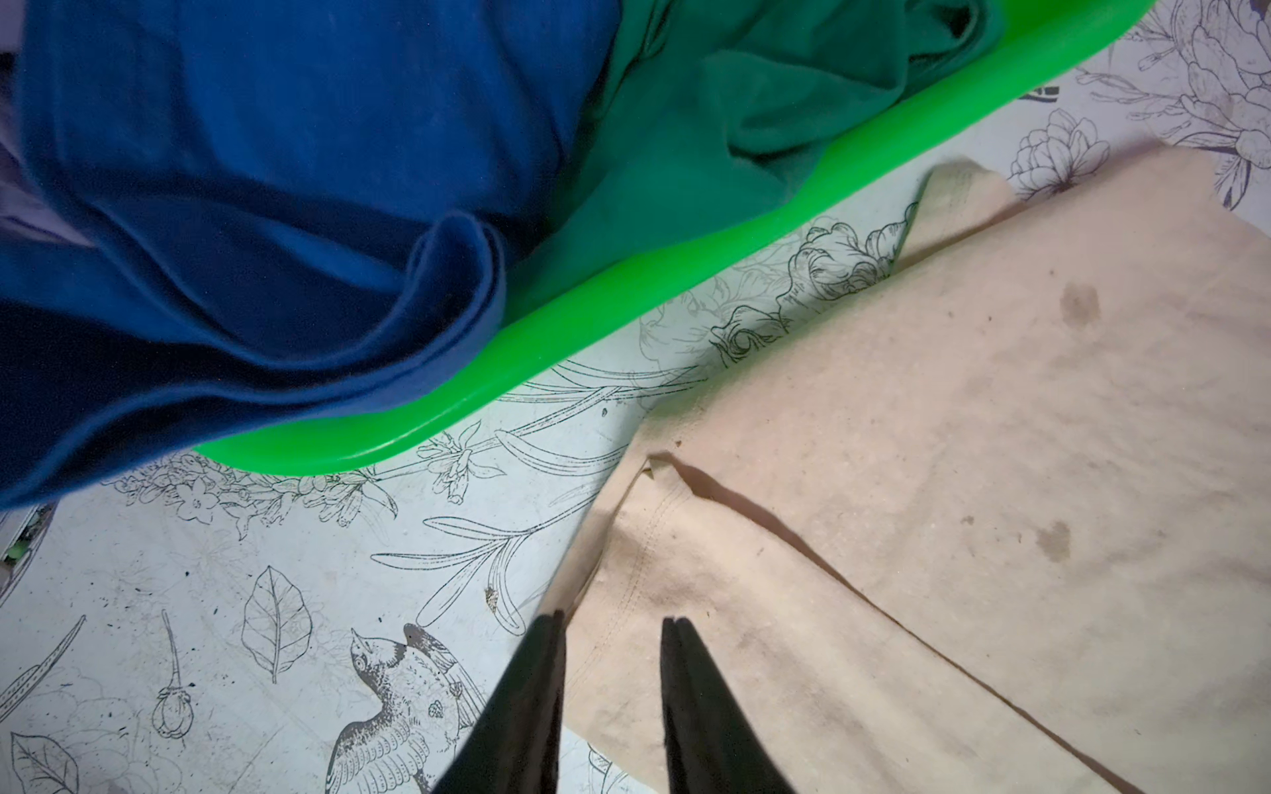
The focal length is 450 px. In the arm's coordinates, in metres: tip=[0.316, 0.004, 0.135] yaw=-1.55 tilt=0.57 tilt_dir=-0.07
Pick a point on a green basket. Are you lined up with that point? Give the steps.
Green basket: pixel (1056, 34)
Going straight down, the gripper lands at: (600, 524)
Offset right in the image ≈ 0.146 m
Offset up in the image ≈ 0.163 m
Image right, in the arm's axes = (cos(yaw), sin(yaw)) = (cos(-1.55), sin(-1.55)) = (0.021, -1.000)
Image up, in the arm's axes = (-sin(yaw), cos(yaw)) = (1.000, 0.021)
Move = offset right × image right + offset up × image up = 0.146 × (0.021, -1.000) + 0.163 × (1.000, 0.021) = (0.166, -0.143) m
New position = tip + move = (0.316, 0.004) + (0.166, -0.143) = (0.482, -0.139) m
Length of the move = √(0.166² + (-0.143)²) = 0.219 m
Lined up (within 0.02 m)? 0.219 ≥ 0.02, so no
